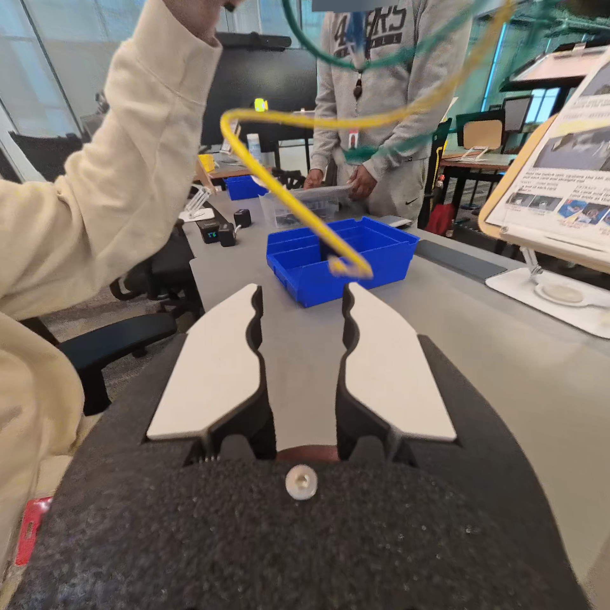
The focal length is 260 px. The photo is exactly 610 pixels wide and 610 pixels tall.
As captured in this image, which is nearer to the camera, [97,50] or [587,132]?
[587,132]

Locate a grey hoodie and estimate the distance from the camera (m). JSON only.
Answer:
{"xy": [389, 99], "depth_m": 0.878}

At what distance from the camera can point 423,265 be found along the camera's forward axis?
67.2 cm

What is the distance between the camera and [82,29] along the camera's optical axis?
3255mm

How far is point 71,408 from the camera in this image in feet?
1.076

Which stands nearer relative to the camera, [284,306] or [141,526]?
[141,526]

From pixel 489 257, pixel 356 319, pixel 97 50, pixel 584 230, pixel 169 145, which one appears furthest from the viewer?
pixel 97 50

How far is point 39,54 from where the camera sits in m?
3.224

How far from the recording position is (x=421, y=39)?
29.64 inches

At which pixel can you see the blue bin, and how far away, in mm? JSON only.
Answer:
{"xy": [389, 266], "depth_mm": 563}

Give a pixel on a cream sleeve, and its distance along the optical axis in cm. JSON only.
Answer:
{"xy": [115, 165], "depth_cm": 28.1}

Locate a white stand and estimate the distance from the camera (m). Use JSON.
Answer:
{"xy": [518, 294], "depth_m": 0.534}

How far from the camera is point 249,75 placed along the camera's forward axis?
315.6cm

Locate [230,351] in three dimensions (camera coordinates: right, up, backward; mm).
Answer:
(-25, -15, -84)

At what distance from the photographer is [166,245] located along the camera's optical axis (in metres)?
1.337

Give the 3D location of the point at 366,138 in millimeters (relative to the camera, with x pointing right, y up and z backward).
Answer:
(233, 629, -965)

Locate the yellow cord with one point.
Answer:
[284,194]

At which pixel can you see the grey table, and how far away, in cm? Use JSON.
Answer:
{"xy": [462, 346], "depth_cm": 42.0}

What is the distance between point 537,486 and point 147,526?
0.075 meters

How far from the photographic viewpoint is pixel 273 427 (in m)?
0.316

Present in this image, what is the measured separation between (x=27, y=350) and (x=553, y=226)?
0.778m

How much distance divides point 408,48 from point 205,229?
0.853 m

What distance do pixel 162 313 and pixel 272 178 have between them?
38.1 centimetres
